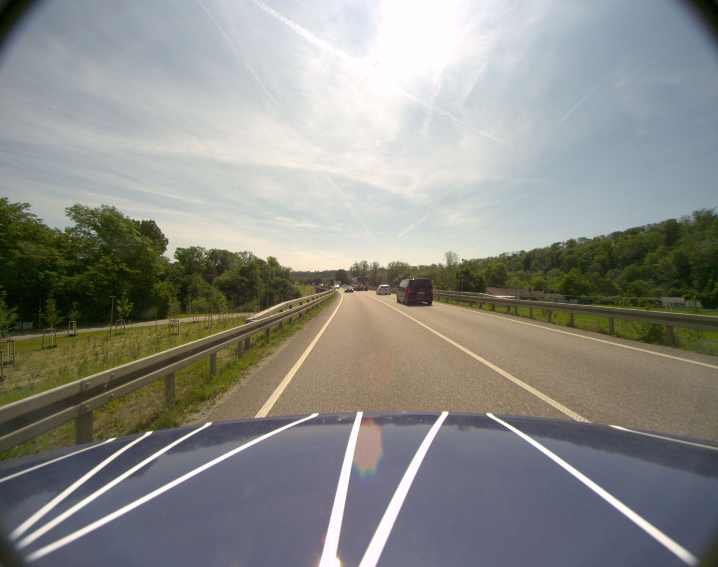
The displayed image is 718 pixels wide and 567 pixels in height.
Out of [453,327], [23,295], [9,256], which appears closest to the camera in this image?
[453,327]

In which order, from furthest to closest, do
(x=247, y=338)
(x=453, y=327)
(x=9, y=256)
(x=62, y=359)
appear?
(x=9, y=256) > (x=62, y=359) > (x=453, y=327) > (x=247, y=338)

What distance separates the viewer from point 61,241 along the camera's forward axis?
35903mm

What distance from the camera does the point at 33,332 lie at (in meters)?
32.5

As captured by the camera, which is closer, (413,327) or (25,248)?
(413,327)

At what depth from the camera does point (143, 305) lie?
4528 cm

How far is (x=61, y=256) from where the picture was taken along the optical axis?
34.2 metres

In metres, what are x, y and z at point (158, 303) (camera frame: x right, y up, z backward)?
(-38.25, -3.31, -47.83)

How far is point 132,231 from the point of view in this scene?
44930 mm

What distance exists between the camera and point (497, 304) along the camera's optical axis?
13.1 metres

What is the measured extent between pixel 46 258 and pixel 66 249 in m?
6.98

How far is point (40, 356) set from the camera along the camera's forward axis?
1993cm

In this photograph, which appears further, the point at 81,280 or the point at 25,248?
the point at 81,280

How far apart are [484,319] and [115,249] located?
55.8 metres

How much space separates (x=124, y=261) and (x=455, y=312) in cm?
5340

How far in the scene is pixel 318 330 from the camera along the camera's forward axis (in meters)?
9.23

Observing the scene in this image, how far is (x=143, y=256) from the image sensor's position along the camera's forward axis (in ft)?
145

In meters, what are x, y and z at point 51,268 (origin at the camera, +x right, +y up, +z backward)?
(-43.59, 2.54, -35.56)

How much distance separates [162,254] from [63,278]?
14274 millimetres

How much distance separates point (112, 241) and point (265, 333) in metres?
53.5

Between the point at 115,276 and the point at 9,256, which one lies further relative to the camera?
the point at 115,276

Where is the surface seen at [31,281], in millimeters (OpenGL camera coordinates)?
(-41457, 581, -31739)

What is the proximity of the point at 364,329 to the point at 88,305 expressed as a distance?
52104 mm
